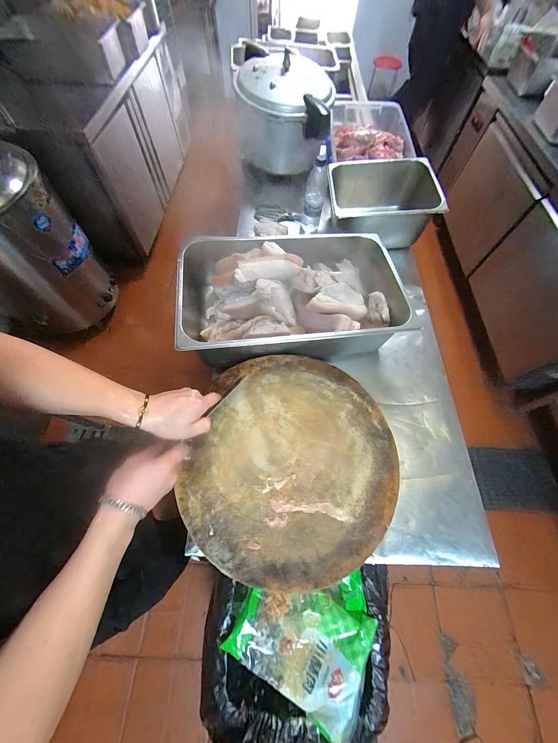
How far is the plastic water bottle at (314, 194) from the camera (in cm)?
82.9
